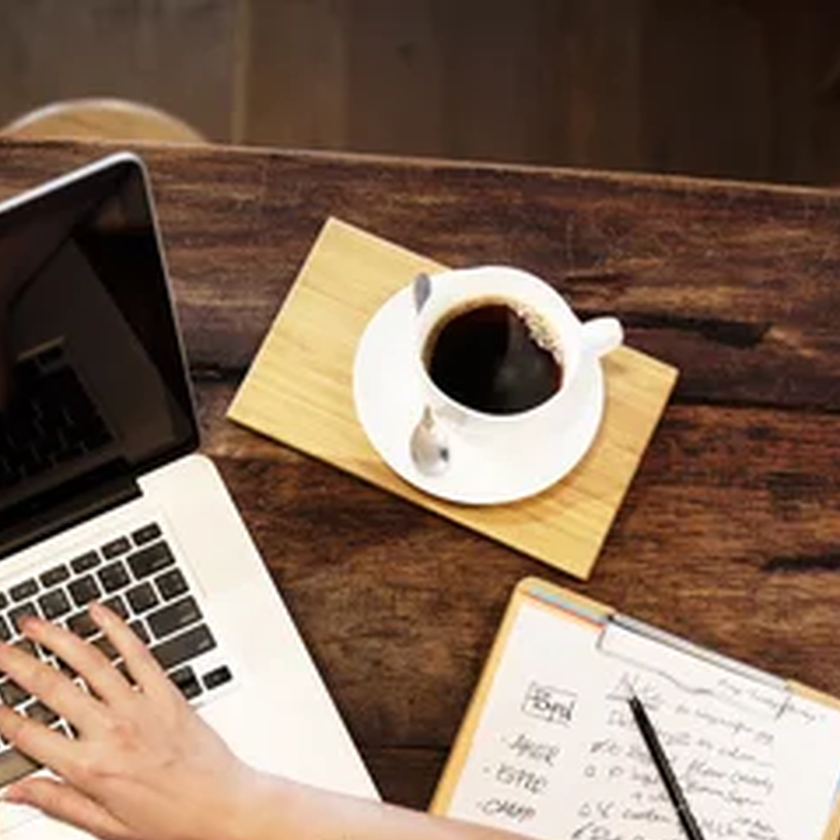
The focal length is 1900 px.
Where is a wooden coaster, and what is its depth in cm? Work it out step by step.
Pixel: (337, 435)
Edges: (274, 327), (624, 495)
Size in the image = √((624 - 274)² + (495 - 327)²) = 388 px
True size ≈ 21.9 cm
Distance = focal length × true size / size in the image = 1900 × 21.9 / 388 = 107.2 cm
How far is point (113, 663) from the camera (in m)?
1.046
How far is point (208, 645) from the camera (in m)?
1.051
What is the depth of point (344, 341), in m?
1.077
